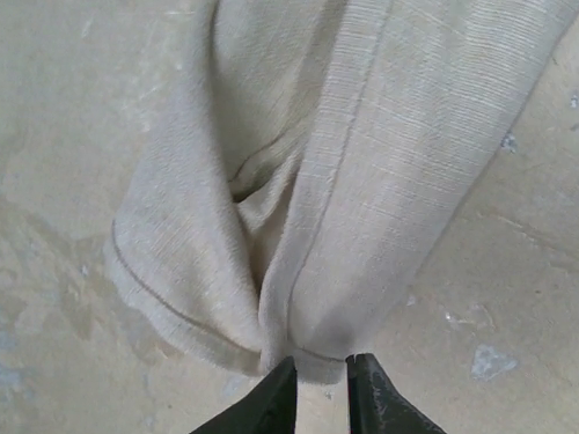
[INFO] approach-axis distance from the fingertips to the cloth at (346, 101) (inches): 1.9
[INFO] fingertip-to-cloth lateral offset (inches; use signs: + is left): -0.2
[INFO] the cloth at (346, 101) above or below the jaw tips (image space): above
